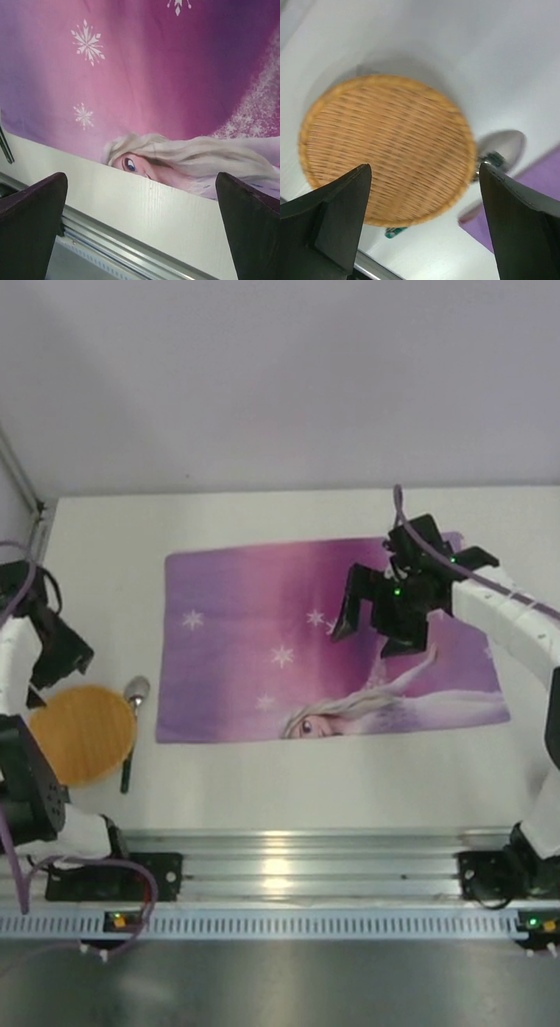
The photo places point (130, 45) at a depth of 8.9 inches.
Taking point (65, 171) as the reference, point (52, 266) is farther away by 11.9 inches.
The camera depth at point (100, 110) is 11.6 inches.
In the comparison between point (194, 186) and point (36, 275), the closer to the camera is point (36, 275).
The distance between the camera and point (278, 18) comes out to 6.2 inches.
